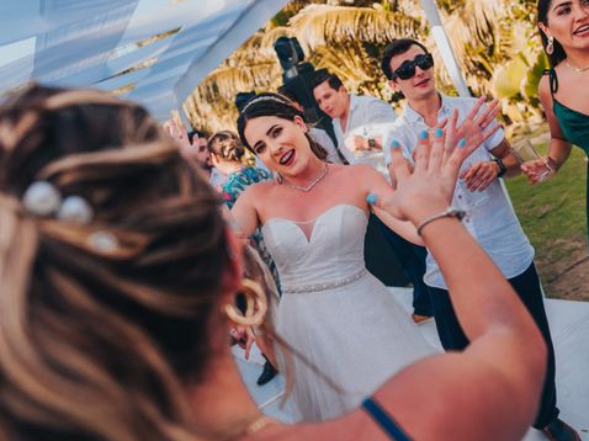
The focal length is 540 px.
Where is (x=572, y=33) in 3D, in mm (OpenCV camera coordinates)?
(1295, -870, 2519)

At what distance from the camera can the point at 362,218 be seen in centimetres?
260

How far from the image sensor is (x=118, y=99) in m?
0.90

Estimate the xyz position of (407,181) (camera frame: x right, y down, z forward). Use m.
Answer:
(0.27, -0.09, 1.28)

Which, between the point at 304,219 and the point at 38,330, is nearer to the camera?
the point at 38,330

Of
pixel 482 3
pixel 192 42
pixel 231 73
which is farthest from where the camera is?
pixel 231 73

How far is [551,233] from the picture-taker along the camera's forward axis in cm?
596

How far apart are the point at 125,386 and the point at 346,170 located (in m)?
2.11

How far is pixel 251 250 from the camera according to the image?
2.69 meters

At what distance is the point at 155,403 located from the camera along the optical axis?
2.47 ft

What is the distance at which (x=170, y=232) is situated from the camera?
2.61 feet

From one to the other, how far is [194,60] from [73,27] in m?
3.61

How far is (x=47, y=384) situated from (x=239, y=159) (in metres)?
4.68

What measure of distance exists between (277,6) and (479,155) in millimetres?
3970

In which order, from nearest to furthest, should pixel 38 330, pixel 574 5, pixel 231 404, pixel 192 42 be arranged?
pixel 38 330, pixel 231 404, pixel 574 5, pixel 192 42

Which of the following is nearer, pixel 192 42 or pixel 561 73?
pixel 561 73

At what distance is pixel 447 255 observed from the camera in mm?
1076

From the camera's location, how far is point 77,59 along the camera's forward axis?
6.18 m

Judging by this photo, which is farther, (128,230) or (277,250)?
(277,250)

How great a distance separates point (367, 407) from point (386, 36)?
13668mm

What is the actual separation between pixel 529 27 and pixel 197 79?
18.7ft

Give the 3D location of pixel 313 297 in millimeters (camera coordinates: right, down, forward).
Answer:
(93, 375, 2621)

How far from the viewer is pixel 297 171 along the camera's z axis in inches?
105
